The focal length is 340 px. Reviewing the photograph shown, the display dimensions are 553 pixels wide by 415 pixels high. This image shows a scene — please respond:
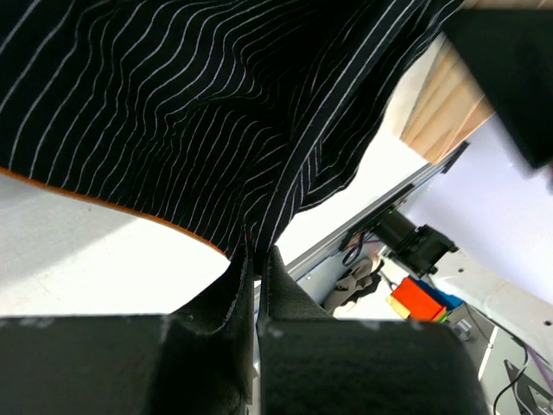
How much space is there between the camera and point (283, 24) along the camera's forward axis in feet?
0.433

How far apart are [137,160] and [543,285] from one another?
37.28 inches

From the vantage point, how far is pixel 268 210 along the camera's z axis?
138 mm

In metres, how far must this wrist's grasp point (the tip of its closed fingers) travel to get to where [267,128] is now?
0.055

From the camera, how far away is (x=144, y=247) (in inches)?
7.44

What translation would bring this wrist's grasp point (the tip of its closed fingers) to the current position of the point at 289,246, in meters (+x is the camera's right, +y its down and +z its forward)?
(0.022, 0.023, 0.233)

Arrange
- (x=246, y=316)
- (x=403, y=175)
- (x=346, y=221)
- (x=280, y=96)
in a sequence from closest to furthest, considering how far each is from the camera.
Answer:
1. (x=246, y=316)
2. (x=280, y=96)
3. (x=346, y=221)
4. (x=403, y=175)

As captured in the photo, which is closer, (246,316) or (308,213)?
(246,316)

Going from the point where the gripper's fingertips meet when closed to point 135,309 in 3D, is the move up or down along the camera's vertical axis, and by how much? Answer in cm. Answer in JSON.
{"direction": "down", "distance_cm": 5.0}

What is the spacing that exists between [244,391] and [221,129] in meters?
0.107

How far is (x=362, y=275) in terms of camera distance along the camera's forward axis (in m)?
0.884

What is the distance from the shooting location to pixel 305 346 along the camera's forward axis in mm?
31

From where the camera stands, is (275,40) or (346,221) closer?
(275,40)

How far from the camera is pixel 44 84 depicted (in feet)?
0.315

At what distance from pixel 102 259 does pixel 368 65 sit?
15.1cm

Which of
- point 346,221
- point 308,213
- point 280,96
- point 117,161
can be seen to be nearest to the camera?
point 117,161

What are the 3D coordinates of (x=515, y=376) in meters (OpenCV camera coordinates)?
(0.602, 0.413, 0.840)

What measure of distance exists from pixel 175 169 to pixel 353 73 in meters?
0.083

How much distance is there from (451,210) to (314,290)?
426mm

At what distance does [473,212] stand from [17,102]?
0.915 m

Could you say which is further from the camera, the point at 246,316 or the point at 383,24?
the point at 383,24

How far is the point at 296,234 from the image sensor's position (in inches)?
14.41

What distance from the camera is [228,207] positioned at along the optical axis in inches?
6.42

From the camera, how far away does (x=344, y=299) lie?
91.0 centimetres

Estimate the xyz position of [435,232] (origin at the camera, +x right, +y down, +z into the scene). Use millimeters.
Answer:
(267, 35, 564)

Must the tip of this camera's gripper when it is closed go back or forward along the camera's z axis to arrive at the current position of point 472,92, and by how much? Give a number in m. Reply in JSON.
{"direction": "forward", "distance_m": 0.136}

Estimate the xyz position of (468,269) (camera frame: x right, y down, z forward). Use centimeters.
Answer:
(28.6, 8.5, 49.7)
